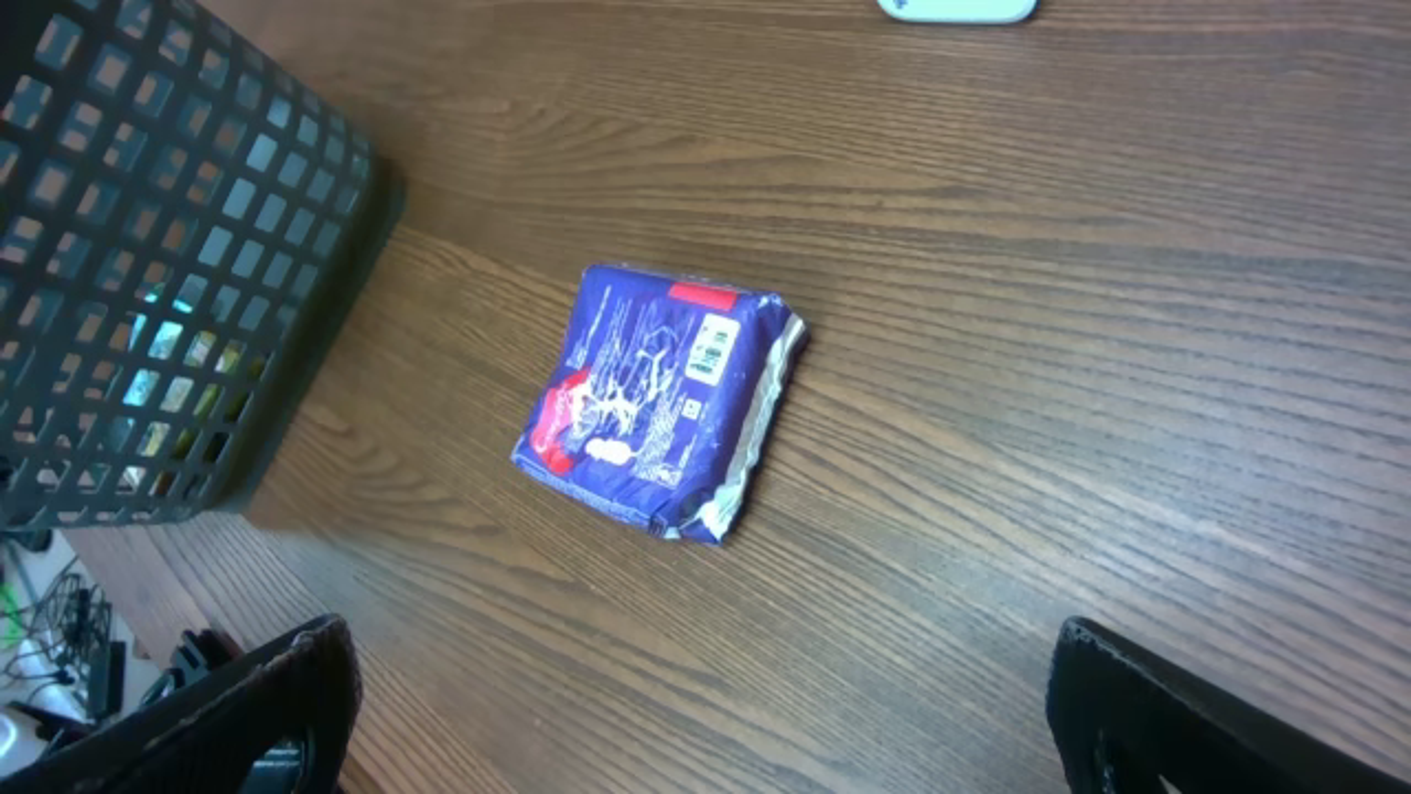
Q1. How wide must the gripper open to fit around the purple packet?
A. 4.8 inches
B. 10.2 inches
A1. A

